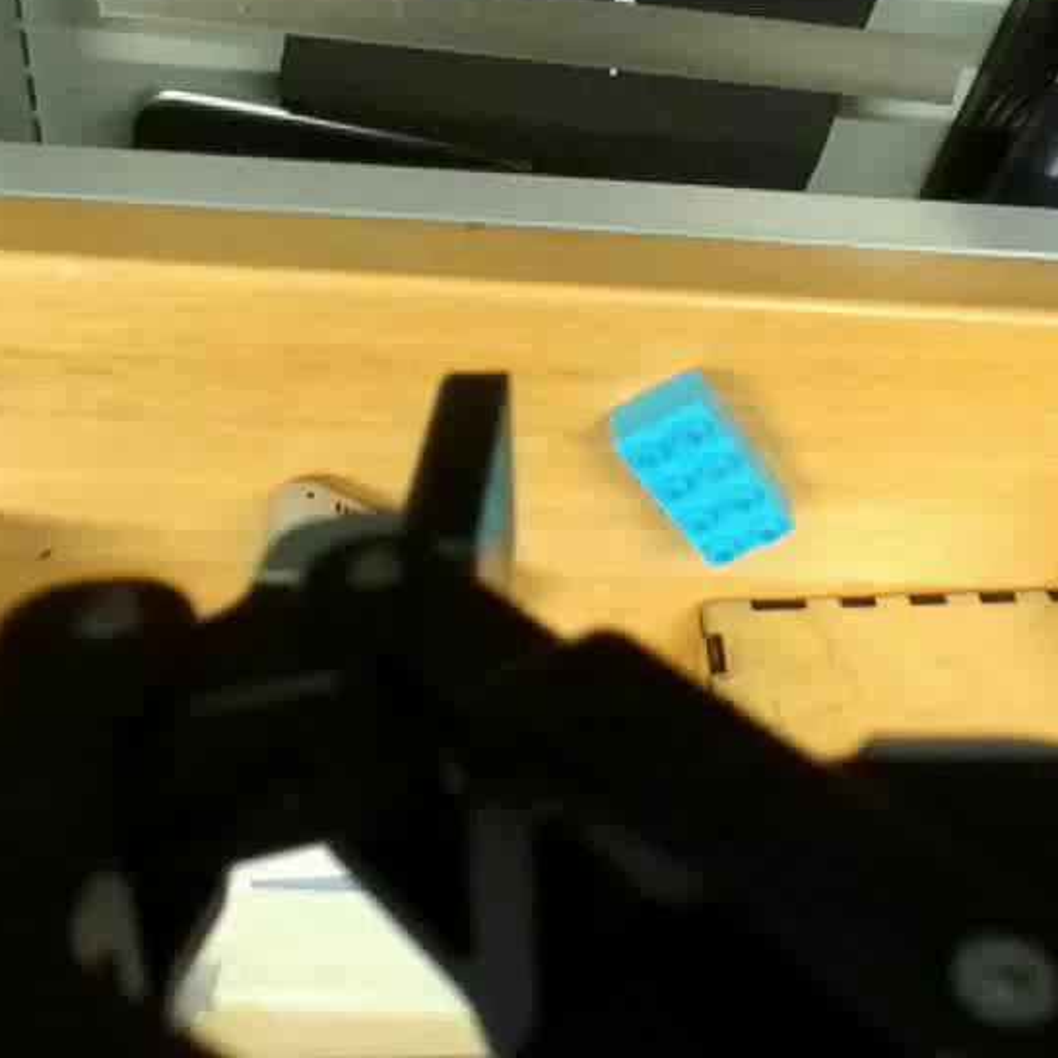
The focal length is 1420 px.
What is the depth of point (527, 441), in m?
0.513
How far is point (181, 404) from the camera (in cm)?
48.9
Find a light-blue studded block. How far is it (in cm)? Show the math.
Location: (688, 453)
Opposite edges: (657, 502), (747, 439)
Size in pixels = √((747 - 657)² + (502 - 439)²) = 110 px
Real size ≈ 4.1 cm
Distance from the camera = focal length × real size / size in pixels = 1420 × 4.1 / 110 = 52.9 cm
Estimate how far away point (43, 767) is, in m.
0.090
